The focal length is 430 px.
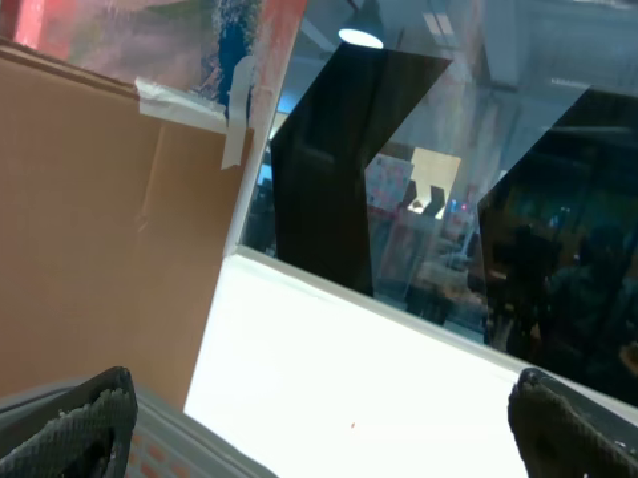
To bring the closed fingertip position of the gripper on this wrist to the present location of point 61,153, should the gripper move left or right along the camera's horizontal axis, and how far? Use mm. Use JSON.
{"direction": "left", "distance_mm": 301}

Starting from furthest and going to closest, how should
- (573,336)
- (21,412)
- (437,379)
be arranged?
(437,379) > (573,336) > (21,412)

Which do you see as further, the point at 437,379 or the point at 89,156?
the point at 437,379

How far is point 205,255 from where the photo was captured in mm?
801

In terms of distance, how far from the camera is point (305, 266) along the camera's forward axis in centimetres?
83.3

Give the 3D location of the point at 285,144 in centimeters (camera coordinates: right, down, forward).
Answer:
(-6.6, -18.5, 84.2)

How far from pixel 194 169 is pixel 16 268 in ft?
0.96

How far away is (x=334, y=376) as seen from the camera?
0.78 metres

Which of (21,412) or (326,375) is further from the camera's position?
(326,375)

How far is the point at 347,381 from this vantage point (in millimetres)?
768

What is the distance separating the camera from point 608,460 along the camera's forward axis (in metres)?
0.06

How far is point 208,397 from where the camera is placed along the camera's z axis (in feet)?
2.93

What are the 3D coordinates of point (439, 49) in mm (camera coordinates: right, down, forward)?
(199, -313, 711)

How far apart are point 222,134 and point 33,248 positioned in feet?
1.12

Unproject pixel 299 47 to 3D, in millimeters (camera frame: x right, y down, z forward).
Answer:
(-37, -366, 822)

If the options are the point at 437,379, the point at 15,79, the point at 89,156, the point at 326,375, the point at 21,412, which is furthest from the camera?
the point at 326,375

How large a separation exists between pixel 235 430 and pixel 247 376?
0.388ft

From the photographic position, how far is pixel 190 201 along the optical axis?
72.3cm

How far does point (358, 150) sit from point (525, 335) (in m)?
0.41

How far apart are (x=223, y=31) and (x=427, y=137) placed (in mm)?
367

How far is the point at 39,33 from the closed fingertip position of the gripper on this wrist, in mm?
521

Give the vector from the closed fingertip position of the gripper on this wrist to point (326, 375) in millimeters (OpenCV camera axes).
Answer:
(14, 214, 690)

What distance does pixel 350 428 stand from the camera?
76.2 cm

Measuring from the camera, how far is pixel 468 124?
696mm

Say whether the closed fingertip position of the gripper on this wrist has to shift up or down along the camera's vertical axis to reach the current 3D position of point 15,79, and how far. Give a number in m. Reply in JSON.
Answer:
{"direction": "up", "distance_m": 0.197}

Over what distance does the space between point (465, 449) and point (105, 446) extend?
2.358ft

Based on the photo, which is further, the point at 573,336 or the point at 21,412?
the point at 573,336
